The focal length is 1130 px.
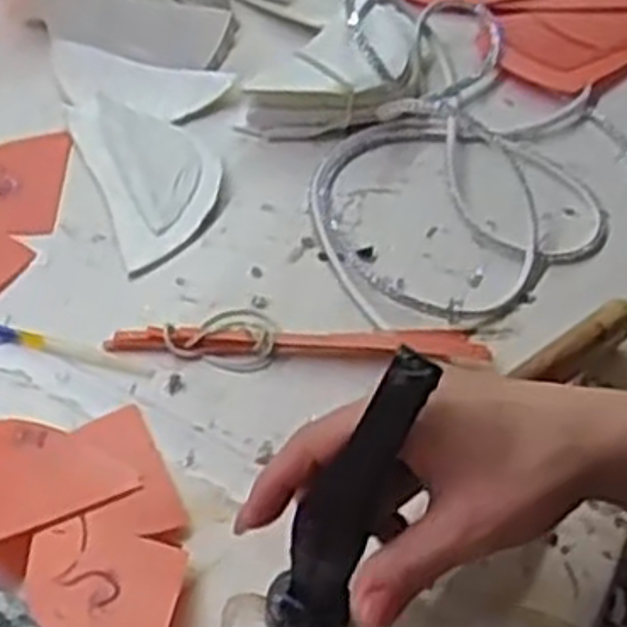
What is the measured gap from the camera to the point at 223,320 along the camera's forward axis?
0.58 m

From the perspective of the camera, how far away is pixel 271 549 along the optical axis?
48.3cm

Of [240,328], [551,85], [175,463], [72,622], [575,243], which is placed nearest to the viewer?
[72,622]

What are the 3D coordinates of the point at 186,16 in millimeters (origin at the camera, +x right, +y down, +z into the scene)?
(-80, -183, 719)

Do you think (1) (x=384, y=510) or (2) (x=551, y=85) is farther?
(2) (x=551, y=85)

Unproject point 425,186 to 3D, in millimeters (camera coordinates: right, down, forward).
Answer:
(64, -73, 682)

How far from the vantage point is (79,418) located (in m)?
0.53

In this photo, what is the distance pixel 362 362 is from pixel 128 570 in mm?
172

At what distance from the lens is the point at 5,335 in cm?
56.3

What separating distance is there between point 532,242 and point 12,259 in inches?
11.20

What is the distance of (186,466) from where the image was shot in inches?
20.36

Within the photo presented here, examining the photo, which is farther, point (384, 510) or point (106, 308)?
point (106, 308)

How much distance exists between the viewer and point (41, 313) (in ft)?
1.89

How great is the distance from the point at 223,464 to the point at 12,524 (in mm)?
103

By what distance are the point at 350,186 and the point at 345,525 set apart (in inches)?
10.46

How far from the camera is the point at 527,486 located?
1.334 ft

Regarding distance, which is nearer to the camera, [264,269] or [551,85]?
[264,269]

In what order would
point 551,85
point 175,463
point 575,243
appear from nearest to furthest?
1. point 175,463
2. point 575,243
3. point 551,85

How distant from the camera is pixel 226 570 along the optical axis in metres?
0.48

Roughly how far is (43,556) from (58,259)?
0.20m

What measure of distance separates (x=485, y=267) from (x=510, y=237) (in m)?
0.03

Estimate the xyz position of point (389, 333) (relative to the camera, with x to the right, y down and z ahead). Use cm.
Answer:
(3.8, 1.1, 58.2)

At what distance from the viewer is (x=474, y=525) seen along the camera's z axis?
40.6cm
